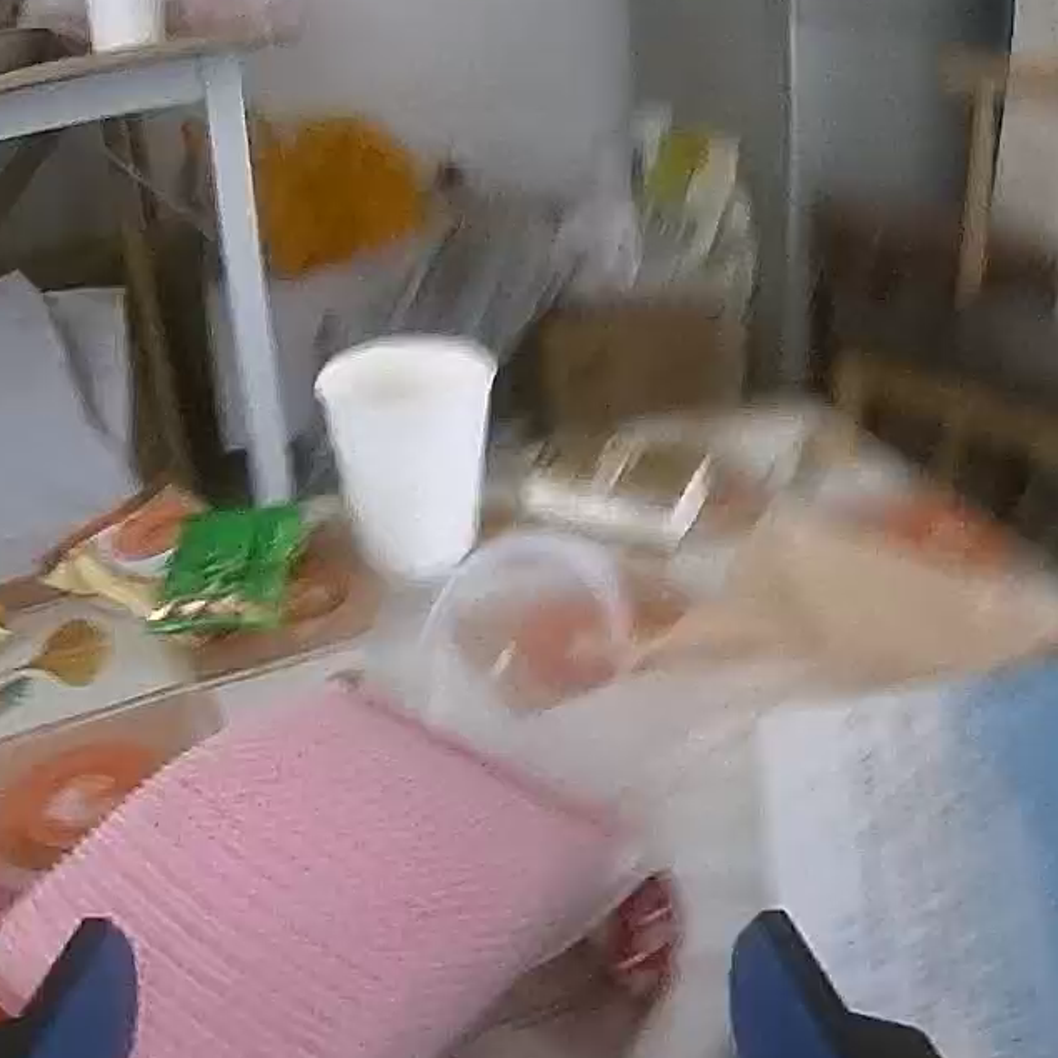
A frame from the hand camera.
<question>Suppose someone exchanges the positions of the white paper cup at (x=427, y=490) and the green packet at (x=232, y=558); where would the white paper cup sit relative to the green packet at (x=232, y=558) in the photo, right or left?
[a] left [b] right</question>
<answer>[a]</answer>
<question>If the white paper cup were packed so it is in the same image column as the green packet at (x=232, y=558), would that mean pushing it left?
[a] no [b] yes</question>
<answer>[b]</answer>
